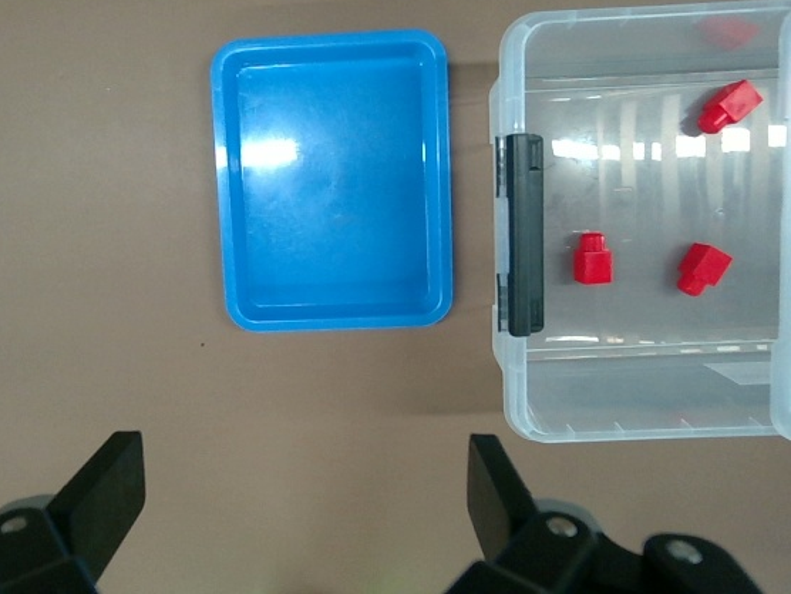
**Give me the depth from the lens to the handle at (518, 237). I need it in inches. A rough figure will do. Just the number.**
19

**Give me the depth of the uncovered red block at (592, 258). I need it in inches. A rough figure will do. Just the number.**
24

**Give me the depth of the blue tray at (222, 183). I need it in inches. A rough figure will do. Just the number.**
25

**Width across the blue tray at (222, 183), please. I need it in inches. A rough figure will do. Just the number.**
10

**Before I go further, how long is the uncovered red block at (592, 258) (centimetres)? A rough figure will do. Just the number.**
6

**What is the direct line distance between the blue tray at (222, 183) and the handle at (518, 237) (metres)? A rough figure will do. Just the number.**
0.33

